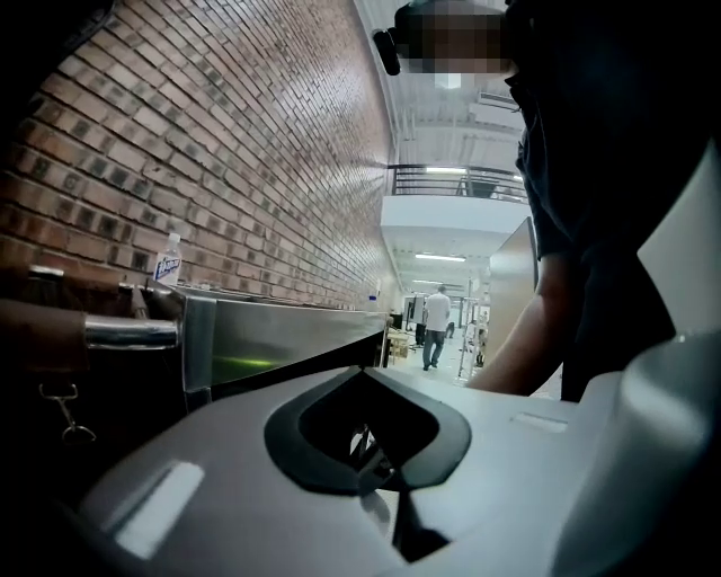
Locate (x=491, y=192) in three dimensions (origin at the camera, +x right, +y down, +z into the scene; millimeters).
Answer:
(2445, -1766, 2470)

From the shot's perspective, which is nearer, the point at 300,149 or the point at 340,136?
the point at 300,149

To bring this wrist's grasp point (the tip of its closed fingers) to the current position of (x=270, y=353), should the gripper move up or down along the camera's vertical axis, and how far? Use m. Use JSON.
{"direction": "down", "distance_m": 0.024}

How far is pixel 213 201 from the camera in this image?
432 millimetres

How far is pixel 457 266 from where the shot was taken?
14.086ft

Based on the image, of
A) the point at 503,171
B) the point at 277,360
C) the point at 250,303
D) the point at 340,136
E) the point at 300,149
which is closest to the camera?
the point at 250,303

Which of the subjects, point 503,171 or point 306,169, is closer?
point 306,169

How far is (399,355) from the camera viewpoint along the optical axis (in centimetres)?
389.1

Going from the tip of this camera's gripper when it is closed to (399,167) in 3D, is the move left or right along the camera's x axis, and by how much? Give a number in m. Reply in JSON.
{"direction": "right", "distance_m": 0.789}

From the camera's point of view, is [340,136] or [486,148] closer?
[340,136]

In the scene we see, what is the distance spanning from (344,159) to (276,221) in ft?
3.34

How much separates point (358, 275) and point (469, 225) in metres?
2.00

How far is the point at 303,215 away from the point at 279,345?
910 mm

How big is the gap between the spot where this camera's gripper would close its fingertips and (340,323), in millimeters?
235

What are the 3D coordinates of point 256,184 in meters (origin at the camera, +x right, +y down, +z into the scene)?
(-0.435, -0.428, 0.583)

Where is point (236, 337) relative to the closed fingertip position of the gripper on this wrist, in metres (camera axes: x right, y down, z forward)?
(-0.125, -0.005, 0.026)

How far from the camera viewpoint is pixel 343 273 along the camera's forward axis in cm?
156.5

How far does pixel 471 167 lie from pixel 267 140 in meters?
3.73

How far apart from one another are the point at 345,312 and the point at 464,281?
5.25m

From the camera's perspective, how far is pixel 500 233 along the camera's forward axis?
2.25 meters

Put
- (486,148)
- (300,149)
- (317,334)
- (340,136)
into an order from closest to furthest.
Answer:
(317,334)
(300,149)
(340,136)
(486,148)

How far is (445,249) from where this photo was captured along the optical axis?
11.809ft

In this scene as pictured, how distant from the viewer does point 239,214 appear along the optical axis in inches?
21.35

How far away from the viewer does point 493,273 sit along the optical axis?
156.6 centimetres

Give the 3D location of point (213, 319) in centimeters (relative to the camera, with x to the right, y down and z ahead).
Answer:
(-12.3, 2.8, 11.6)

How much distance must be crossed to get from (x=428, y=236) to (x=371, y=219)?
4.367 feet

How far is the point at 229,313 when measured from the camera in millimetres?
130
